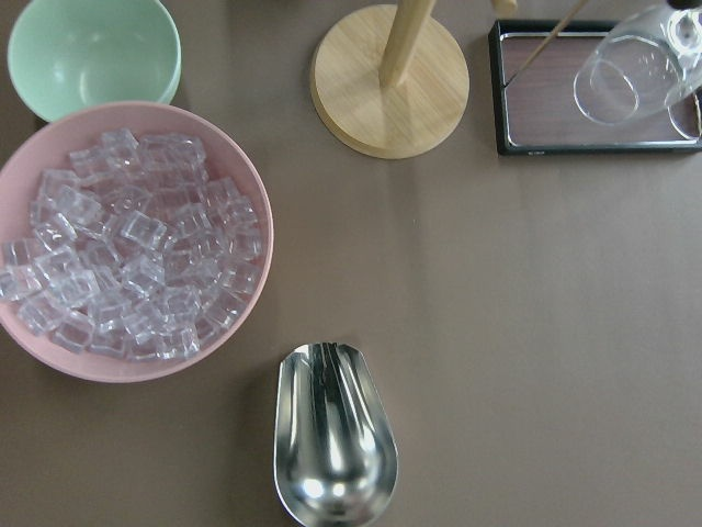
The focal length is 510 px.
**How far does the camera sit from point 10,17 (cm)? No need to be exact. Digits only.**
47

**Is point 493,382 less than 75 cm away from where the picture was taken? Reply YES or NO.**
YES

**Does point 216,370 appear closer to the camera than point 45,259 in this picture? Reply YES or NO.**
NO

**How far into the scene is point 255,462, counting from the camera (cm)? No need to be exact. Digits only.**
44

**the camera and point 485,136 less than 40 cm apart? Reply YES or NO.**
NO

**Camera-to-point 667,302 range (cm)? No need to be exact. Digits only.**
50

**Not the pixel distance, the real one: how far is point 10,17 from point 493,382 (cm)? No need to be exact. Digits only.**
57

